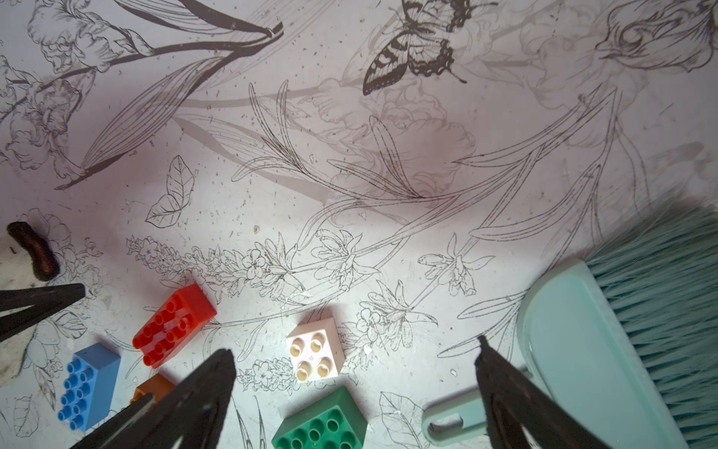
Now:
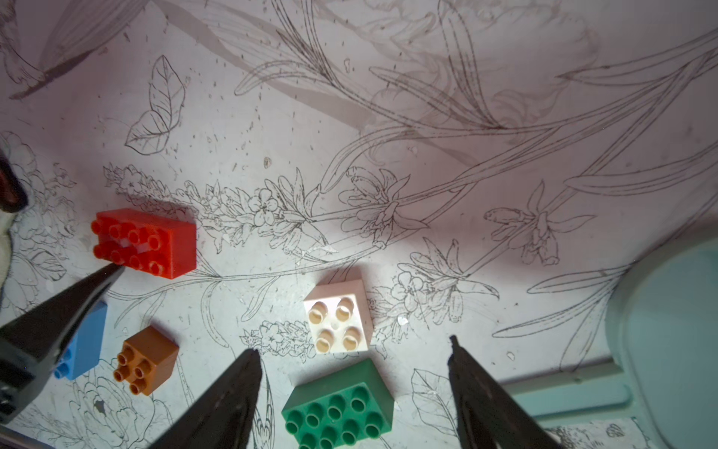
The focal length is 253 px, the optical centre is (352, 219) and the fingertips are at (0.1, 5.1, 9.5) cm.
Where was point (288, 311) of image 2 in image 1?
[276, 349]
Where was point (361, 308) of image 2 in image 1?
[332, 340]
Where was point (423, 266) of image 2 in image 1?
[379, 303]
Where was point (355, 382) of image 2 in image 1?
[330, 406]
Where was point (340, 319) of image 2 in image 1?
[314, 351]
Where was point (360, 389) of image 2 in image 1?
[335, 411]
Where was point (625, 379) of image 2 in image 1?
[536, 382]
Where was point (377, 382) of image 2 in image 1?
[351, 407]
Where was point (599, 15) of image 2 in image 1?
[472, 123]
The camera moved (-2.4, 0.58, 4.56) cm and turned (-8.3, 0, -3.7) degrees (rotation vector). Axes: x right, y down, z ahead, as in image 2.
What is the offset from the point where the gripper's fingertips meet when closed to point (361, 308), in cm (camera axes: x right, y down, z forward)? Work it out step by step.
Same point in image 1: (332, 340)
Lens distortion: small
Without the rotation = (332, 340) rotated by (8.3, 0, 3.7) degrees = (327, 296)
Parallax in x = 327 - 361 = -34 px
Pixels from centre = 327 - 352 = -25 px
Depth = (focal length * move right - pixels from centre * move ahead) / parallax = (253 * (-2.4) - (-25) * 4.56) / (-34) = (-607.2 - (-114)) / (-34) = -493.2 / (-34) = 14.5 cm
Right of the camera ~ 0.5 cm
Down from the camera ~ 4.7 cm
Offset = (right, down, depth) - fingertips = (0.5, 4.7, 14.5) - (0.1, 5.1, 9.5) = (0.4, -0.4, 5.0) cm
Between the fingers? no
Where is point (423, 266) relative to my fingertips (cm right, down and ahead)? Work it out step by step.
Same point in image 1: (379, 303)
Lens distortion: small
Without the rotation = (379, 303) rotated by (8.3, 0, 3.7) degrees = (374, 265)
Parallax in x = 374 - 423 = -49 px
Pixels from centre = 374 - 352 = 22 px
Depth = (focal length * move right - pixels from centre * move ahead) / parallax = (253 * (-2.4) - 22 * 4.56) / (-49) = (-607.2 - 100.32) / (-49) = -707.52 / (-49) = 14.4 cm
Right of the camera ~ 4.0 cm
Down from the camera ~ 2.5 cm
Offset = (right, down, depth) - fingertips = (4.0, 2.5, 14.4) - (0.1, 5.1, 9.5) = (3.9, -2.6, 4.9) cm
Between the fingers? no
